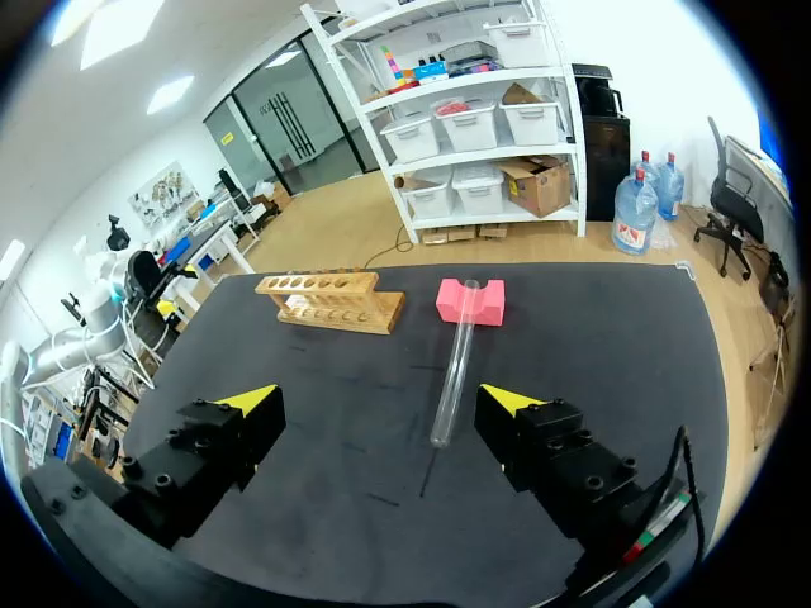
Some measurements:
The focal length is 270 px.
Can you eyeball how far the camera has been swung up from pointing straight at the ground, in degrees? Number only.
46
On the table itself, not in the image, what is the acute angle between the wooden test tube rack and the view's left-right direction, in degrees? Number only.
19
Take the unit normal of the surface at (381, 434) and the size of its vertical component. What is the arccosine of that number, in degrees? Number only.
0
